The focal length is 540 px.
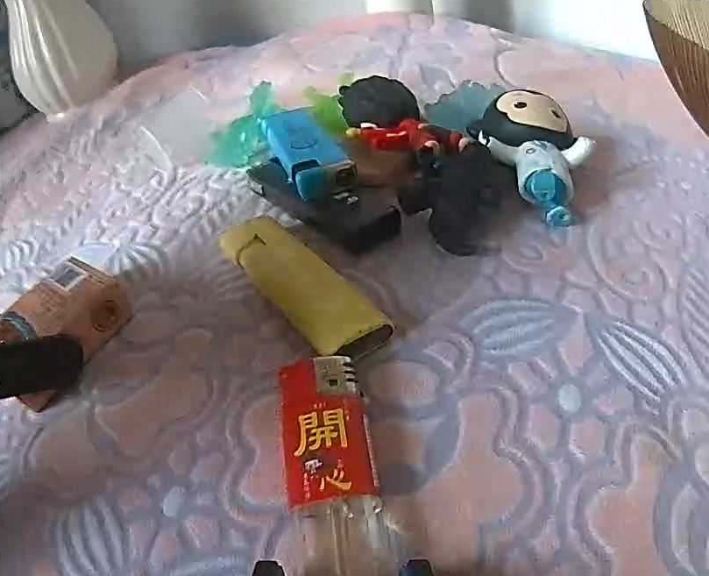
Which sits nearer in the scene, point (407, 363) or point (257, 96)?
point (407, 363)

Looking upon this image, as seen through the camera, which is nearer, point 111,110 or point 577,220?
point 577,220

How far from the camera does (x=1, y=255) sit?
26.2 cm

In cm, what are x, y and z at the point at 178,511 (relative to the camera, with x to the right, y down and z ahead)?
(-4.8, 5.9, 13.1)

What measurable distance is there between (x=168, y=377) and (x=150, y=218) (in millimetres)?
109

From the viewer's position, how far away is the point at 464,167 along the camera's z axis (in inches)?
7.98

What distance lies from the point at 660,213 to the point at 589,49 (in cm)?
19.4

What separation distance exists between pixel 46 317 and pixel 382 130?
152 mm

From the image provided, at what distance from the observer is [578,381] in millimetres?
146

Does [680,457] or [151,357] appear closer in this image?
[680,457]

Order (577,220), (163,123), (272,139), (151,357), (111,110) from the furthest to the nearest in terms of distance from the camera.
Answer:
1. (111,110)
2. (163,123)
3. (272,139)
4. (577,220)
5. (151,357)

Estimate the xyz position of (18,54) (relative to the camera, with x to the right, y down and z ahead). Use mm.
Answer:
(-276, -225, 374)

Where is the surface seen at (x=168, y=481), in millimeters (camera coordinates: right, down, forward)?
(-53, 53, 138)

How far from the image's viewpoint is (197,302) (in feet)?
0.639

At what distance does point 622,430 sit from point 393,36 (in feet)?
1.002

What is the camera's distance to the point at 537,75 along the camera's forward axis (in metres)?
0.303

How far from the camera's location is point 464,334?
16.5 centimetres

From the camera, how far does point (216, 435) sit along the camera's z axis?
0.487 feet

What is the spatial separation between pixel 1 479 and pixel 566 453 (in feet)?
0.588

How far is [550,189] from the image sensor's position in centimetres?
19.3

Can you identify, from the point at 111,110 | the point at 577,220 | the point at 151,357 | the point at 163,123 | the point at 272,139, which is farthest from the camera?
the point at 111,110

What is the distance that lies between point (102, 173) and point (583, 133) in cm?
27.0

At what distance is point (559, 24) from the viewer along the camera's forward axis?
40.1cm
